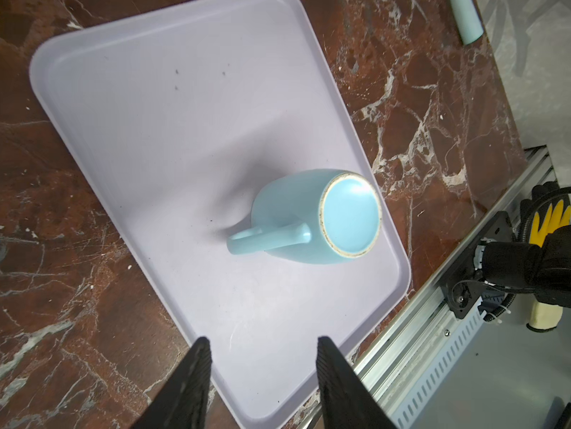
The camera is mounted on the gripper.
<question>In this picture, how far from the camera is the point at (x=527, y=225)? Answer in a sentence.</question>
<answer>From the lens, the point at (x=527, y=225) is about 0.463 m away.</answer>
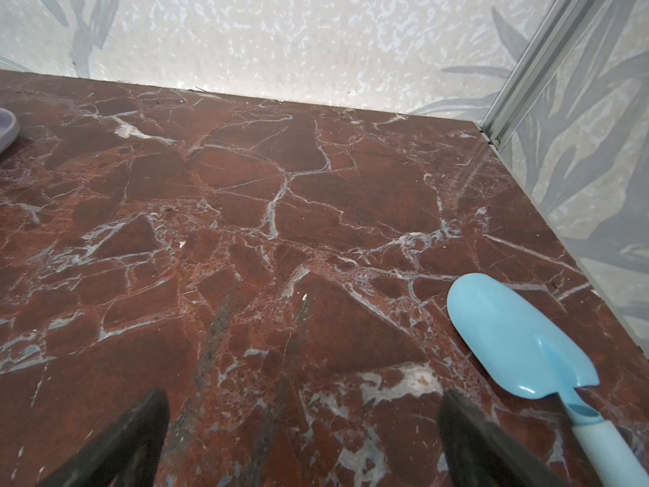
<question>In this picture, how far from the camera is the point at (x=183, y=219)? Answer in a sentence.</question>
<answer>From the lens, the point at (x=183, y=219) is about 0.217 m away.</answer>
